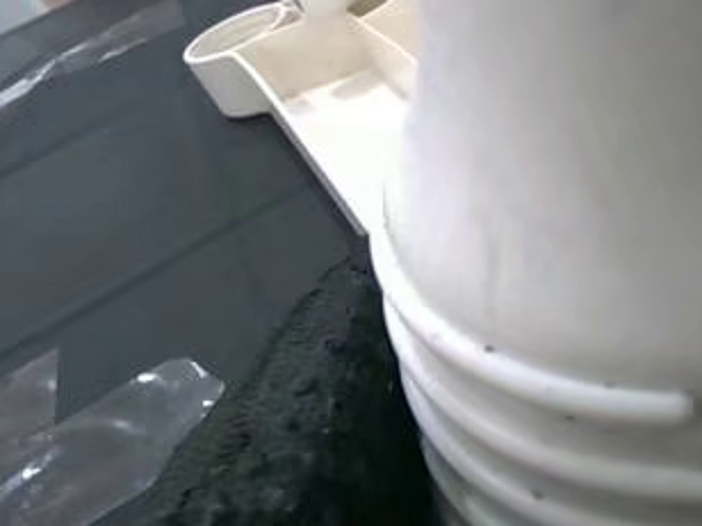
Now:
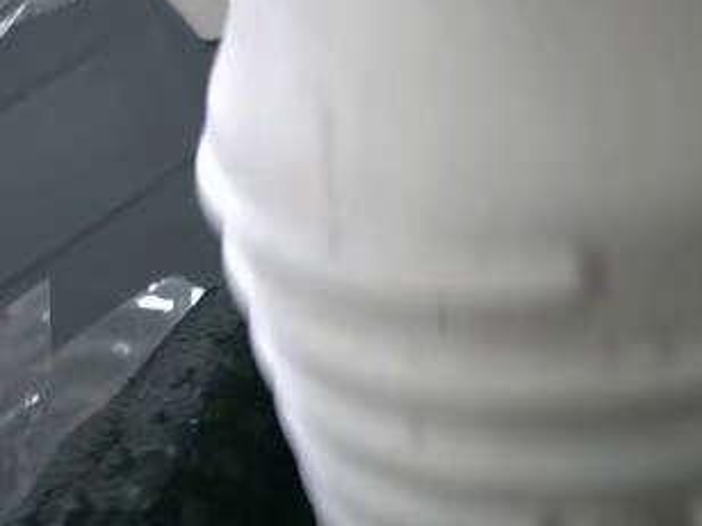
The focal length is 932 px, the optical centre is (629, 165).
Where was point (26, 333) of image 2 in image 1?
[29, 402]
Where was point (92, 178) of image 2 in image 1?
[106, 246]
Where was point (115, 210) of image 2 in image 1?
[127, 282]
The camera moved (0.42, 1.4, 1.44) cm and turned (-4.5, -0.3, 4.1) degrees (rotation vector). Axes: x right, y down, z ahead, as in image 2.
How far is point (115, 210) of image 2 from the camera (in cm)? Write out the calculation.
Match in image 1: (127, 282)
Lens distortion: small
Without the rotation = (127, 282) rotated by (4.5, 0.3, -4.1) degrees = (144, 243)
Shift in y = 243 − 210 = 33 px
Pixels from centre = 243 − 165 = 78 px
Depth = (focal length × move down − pixels from centre × move ahead) / shift = (932 × 1.4 − 78 × 1.44) / 33 = (1304.8 − 112.32) / 33 = 1192.48 / 33 = 36.1 cm
